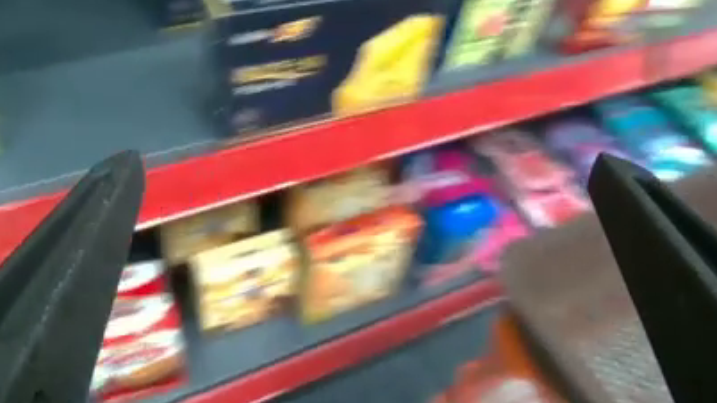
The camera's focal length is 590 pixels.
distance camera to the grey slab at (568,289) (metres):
0.57
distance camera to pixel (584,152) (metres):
1.10
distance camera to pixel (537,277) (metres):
0.52
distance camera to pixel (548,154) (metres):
1.10
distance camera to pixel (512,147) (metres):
1.09
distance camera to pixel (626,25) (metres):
0.57
